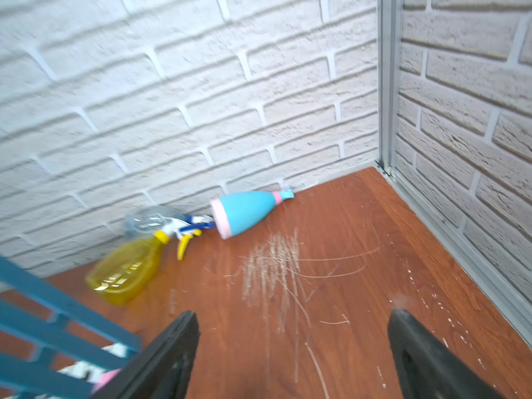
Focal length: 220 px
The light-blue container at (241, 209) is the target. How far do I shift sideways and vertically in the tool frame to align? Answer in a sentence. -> It's 117 mm left and 147 mm down.
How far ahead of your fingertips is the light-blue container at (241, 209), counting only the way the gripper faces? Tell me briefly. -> Something like 346 mm.
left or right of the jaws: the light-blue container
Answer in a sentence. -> I'd say left.
